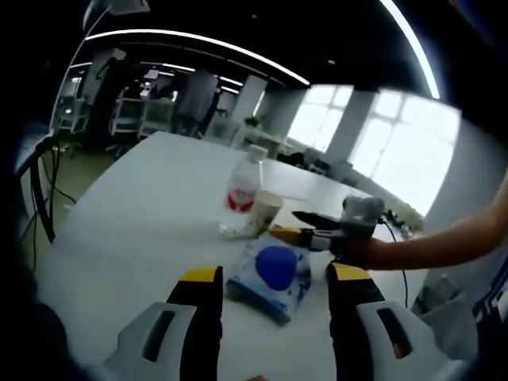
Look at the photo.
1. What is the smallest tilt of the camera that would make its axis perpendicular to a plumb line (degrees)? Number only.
22
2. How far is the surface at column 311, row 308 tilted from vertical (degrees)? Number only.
90
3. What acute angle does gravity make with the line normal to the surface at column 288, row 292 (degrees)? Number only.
5
